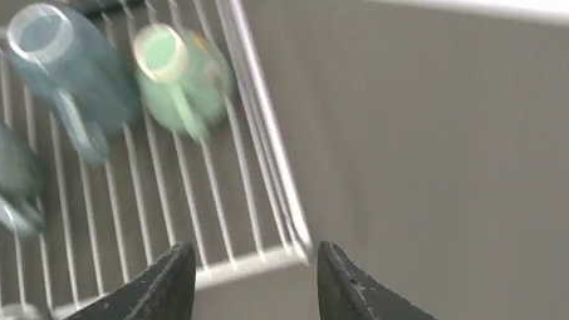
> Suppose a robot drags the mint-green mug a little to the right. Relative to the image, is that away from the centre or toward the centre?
Toward the centre
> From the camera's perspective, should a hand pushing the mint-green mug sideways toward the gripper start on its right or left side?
Left
